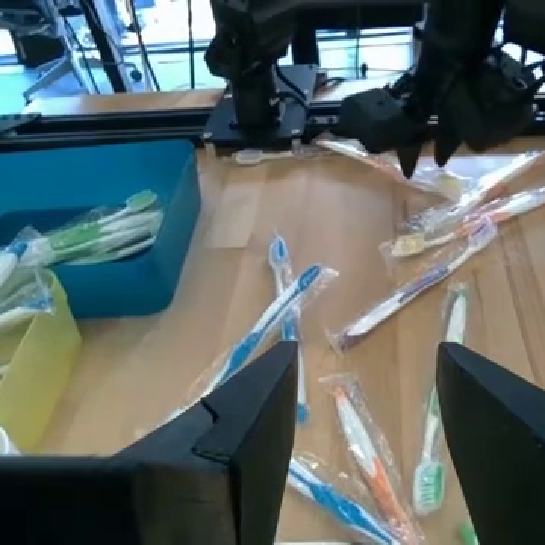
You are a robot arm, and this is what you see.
[INFO] the toothbrush @ 280,265 horizontal side vs hand: Left.
[INFO] remaining stroke from fingertips to the toothbrush @ 280,265: 320 millimetres.
